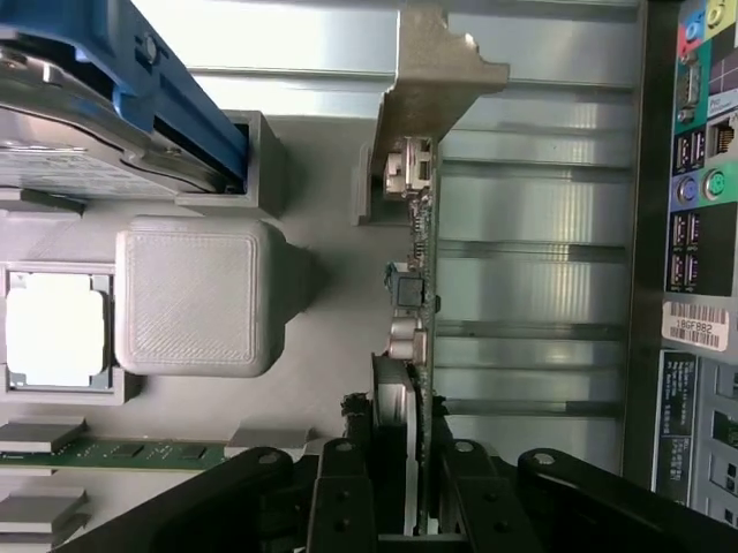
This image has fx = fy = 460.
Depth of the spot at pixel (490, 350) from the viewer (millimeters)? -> About 227 mm
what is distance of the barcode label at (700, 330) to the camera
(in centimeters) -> About 19 cm
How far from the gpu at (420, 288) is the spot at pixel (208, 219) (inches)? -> About 3 in
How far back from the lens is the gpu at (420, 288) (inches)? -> About 5 in
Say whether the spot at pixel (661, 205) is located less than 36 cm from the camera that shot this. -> Yes
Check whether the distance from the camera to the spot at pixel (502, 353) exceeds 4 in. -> Yes
